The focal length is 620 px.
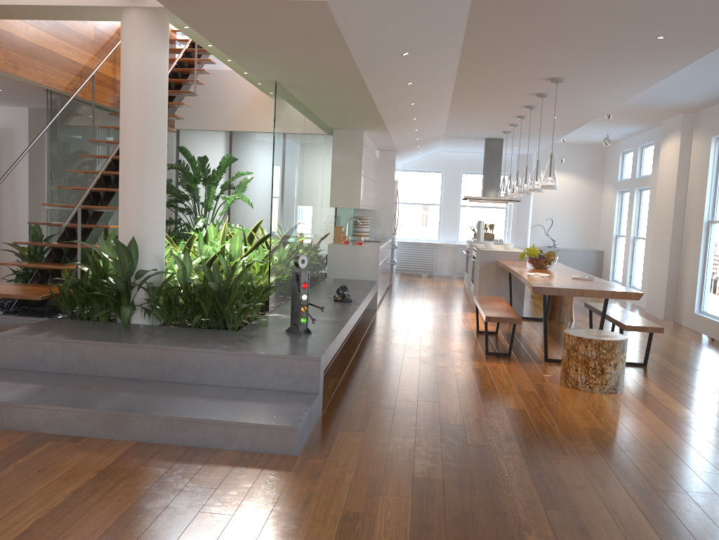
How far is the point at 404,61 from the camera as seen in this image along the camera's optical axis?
4.64 meters

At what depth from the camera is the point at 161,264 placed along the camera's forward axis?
458cm

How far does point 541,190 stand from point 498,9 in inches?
113

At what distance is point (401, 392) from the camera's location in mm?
4375

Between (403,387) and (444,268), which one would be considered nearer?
(403,387)

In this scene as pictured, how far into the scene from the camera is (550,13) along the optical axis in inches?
152

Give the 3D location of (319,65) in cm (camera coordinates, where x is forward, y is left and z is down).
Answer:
(441, 29, -145)

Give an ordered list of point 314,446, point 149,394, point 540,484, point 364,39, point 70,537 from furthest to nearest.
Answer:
point 364,39 → point 149,394 → point 314,446 → point 540,484 → point 70,537

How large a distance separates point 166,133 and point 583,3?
2919mm

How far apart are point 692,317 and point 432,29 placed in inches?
219

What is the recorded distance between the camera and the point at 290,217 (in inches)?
228

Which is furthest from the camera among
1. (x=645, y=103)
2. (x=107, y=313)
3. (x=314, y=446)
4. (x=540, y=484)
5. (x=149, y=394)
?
(x=645, y=103)

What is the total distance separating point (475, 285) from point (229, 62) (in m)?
4.28

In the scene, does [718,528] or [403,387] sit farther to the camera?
[403,387]

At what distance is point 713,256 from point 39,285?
23.6ft

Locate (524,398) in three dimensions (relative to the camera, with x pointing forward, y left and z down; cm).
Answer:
(438, -116, 90)

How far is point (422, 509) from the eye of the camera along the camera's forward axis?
2661mm

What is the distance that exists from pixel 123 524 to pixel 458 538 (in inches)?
51.5

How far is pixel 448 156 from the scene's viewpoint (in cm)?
1276

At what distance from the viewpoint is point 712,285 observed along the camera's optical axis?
291 inches

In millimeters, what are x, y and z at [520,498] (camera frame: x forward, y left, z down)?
(2814, -728, 1030)

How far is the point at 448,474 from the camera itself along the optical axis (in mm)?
3027
